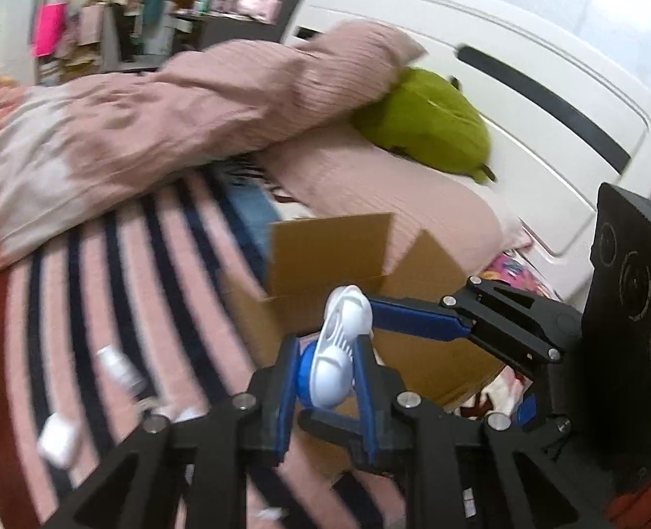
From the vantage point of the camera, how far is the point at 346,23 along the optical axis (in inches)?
18.53

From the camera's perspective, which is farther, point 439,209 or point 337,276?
point 439,209

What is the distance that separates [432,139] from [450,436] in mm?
630

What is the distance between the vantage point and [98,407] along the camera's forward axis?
0.719 ft

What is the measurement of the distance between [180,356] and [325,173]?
1.290ft

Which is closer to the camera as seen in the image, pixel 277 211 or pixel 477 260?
pixel 477 260

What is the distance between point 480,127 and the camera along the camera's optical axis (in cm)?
56.4

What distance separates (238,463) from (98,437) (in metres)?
0.280

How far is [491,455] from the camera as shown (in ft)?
0.183

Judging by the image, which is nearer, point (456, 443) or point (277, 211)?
point (456, 443)

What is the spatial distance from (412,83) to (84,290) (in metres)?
0.735

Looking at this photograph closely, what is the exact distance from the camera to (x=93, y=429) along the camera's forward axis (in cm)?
20.0

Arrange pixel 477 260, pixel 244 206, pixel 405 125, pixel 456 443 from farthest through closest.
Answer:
pixel 405 125
pixel 244 206
pixel 477 260
pixel 456 443

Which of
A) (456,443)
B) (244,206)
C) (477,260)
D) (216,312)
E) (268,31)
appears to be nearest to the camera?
(456,443)

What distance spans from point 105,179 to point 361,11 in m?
1.024

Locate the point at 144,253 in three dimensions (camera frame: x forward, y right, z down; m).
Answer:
(0.376, -0.261, -0.015)

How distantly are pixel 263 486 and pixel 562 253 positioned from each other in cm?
73.3

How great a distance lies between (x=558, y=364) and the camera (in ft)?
0.319

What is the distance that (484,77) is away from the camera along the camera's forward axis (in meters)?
0.583

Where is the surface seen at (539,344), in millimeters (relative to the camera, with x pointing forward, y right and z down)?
(110, 99, 37)

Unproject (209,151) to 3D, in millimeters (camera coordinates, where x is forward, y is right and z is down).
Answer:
(478, -207, -200)

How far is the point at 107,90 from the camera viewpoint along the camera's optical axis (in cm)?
38.9

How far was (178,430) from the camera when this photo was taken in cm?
7.0
